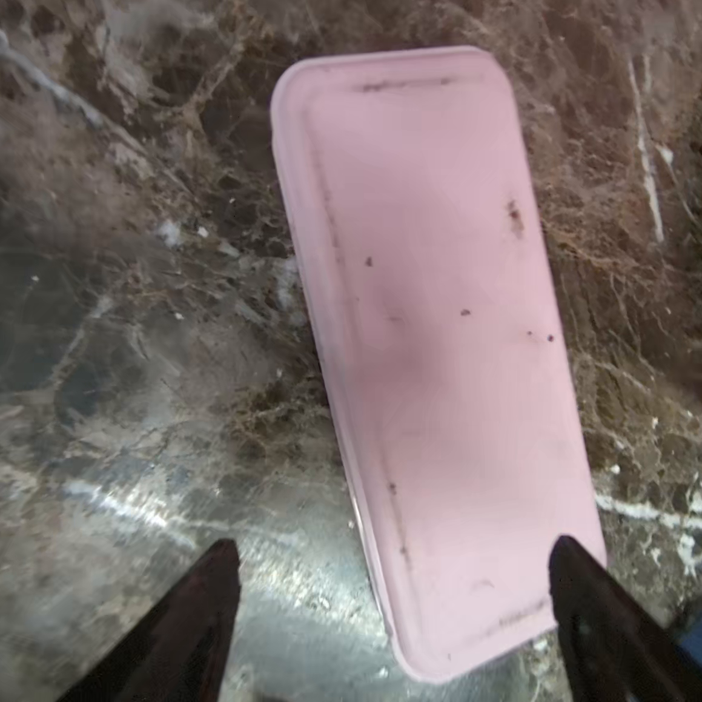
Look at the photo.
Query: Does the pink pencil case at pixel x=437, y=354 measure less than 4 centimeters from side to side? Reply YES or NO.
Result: NO.
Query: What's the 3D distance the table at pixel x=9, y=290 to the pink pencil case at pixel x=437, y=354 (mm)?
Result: 140 millimeters.
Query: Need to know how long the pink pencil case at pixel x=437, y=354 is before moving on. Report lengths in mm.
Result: 199 millimeters.
